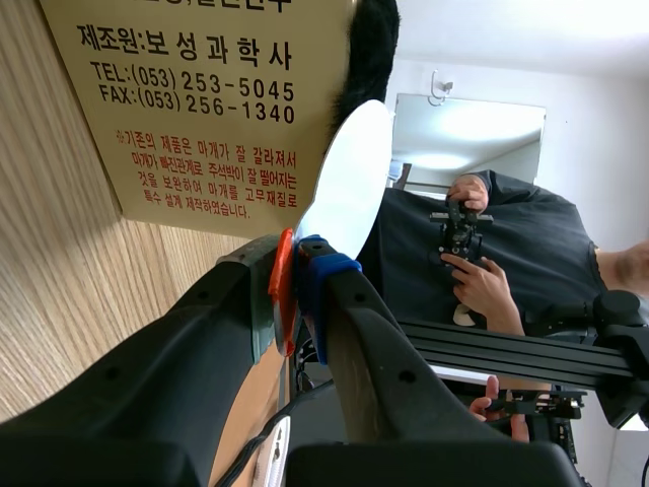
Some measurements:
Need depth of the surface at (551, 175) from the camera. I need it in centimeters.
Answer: Close to 252.3 centimeters.
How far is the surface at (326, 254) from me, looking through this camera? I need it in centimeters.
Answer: 10.4 centimeters.
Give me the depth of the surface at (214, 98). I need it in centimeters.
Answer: Roughly 14.1 centimeters from the viewpoint.
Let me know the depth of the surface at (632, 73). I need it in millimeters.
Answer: The surface at (632, 73) sits about 2366 millimeters away.
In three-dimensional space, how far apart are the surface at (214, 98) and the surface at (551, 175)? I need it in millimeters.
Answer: Roughly 2816 millimeters in a straight line.
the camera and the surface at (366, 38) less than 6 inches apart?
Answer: Yep
